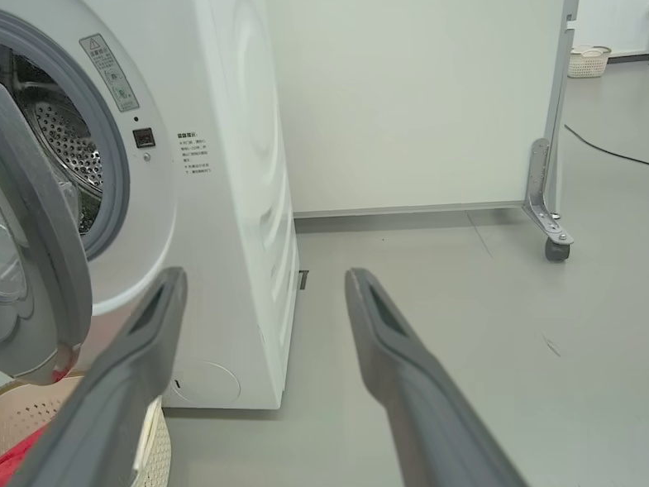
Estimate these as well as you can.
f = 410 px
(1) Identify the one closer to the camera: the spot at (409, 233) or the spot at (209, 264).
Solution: spot at (209, 264)
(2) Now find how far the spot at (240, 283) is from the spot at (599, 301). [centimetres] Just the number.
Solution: 63.9
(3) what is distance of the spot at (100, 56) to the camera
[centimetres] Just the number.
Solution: 33.3
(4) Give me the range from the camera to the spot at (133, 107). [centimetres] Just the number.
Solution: 36.2
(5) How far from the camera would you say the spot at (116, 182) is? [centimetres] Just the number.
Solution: 39.9
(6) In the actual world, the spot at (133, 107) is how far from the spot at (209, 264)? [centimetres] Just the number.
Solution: 18.3
